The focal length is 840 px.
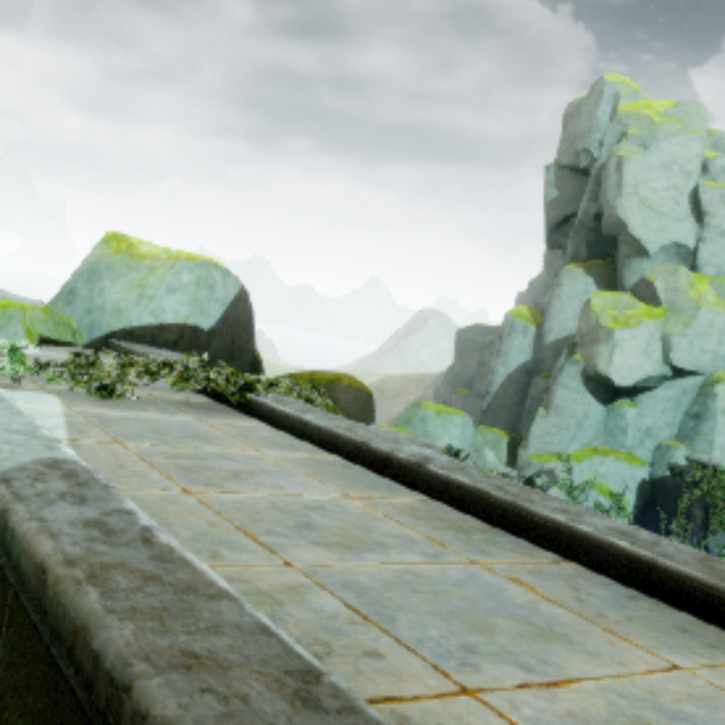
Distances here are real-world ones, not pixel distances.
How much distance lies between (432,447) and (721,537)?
95.0ft

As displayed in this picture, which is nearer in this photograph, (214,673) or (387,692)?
(214,673)

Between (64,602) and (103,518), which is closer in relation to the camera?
(64,602)

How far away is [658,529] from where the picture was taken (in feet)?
123

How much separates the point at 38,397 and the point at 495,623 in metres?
5.17

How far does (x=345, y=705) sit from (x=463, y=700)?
3.05 feet

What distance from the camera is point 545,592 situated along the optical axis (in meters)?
4.95

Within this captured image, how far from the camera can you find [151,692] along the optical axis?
7.79 ft

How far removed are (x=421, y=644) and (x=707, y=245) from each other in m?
39.0

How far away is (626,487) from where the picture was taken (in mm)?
35941

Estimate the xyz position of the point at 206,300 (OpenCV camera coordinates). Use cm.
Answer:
(-258, -103, 1339)

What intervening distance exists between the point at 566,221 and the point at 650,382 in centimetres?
1565

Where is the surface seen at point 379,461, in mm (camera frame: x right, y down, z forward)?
(93, 784, 7201)

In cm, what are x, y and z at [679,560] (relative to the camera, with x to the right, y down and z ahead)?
(176, 110, 531)

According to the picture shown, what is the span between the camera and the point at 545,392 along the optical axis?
4182cm

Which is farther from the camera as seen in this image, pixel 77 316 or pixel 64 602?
pixel 77 316

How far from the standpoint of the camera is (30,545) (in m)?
3.33

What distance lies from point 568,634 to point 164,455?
3.26 metres

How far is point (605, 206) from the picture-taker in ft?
136

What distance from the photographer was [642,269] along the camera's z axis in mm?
40071

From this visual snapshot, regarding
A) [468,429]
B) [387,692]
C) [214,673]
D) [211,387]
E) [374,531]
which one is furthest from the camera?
[468,429]

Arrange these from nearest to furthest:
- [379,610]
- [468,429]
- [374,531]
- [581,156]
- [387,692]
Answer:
[387,692], [379,610], [374,531], [468,429], [581,156]

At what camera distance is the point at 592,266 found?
42.5m
